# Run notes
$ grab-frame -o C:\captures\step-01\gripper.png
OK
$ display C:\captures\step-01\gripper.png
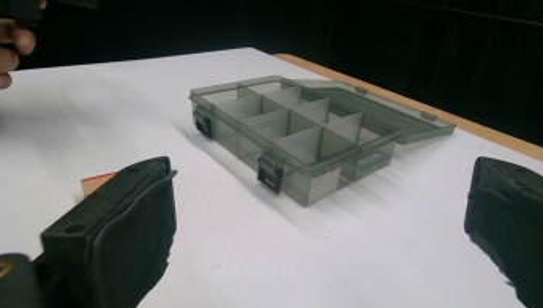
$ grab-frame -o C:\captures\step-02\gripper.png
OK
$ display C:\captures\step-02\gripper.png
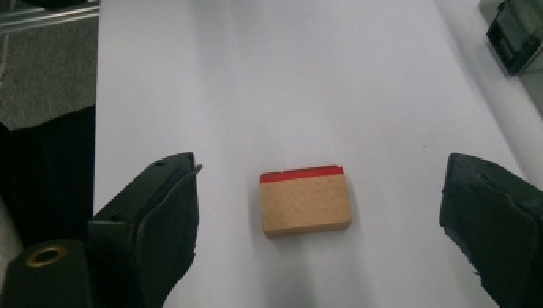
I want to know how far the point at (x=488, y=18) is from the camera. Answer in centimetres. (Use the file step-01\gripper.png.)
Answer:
Around 101 centimetres.
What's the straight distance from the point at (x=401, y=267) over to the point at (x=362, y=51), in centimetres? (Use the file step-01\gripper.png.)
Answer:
Looks like 150 centimetres.
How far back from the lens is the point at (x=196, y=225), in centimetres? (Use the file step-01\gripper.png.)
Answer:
26 centimetres, roughly.
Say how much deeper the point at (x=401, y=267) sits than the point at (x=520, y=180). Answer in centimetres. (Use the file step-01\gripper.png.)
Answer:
Estimated 16 centimetres.
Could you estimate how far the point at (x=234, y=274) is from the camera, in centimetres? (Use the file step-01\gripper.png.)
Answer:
It's roughly 22 centimetres from the lens.
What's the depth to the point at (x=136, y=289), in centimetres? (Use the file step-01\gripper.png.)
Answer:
About 7 centimetres from the camera.
